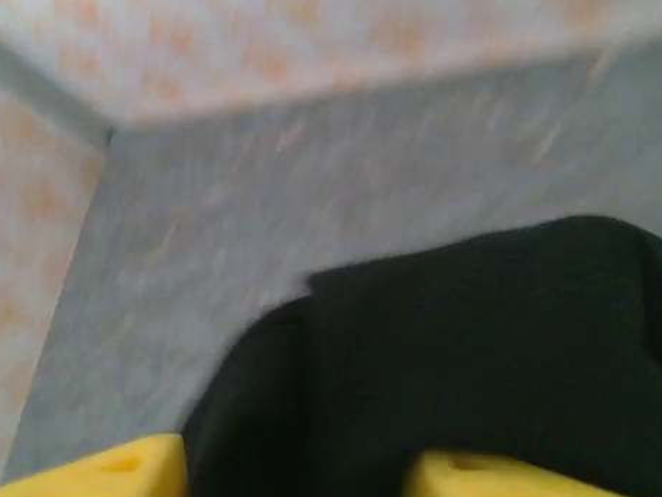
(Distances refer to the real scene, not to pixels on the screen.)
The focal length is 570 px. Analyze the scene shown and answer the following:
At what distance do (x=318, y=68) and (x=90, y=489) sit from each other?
0.527 metres

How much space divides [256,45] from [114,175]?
252mm

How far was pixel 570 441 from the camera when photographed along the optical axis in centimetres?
8.1

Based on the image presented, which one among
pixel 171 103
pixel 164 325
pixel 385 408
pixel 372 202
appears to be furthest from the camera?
pixel 171 103

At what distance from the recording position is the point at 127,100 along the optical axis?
0.665 metres

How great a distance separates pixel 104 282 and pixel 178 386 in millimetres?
170

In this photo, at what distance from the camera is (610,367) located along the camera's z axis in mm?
84

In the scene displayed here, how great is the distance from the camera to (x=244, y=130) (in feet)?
1.936

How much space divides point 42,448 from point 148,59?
1.364 feet

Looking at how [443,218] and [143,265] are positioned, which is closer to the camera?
[443,218]

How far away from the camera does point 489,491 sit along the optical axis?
0.072 m

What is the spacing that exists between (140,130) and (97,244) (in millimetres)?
150

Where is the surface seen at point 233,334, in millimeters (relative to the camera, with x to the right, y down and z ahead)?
(-87, 76, 498)

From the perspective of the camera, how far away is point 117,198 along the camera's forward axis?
644mm

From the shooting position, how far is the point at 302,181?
529 millimetres

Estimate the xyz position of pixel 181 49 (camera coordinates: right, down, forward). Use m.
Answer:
(-0.152, -0.201, 0.561)

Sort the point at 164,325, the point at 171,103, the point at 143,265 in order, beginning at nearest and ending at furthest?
the point at 164,325 < the point at 143,265 < the point at 171,103

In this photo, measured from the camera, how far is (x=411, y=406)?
0.277 ft

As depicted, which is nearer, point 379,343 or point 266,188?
point 379,343

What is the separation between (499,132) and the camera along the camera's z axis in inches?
18.03

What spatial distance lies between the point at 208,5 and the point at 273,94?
0.119 m

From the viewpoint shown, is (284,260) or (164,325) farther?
(164,325)

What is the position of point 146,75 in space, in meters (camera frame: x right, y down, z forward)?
(-0.204, -0.191, 0.611)
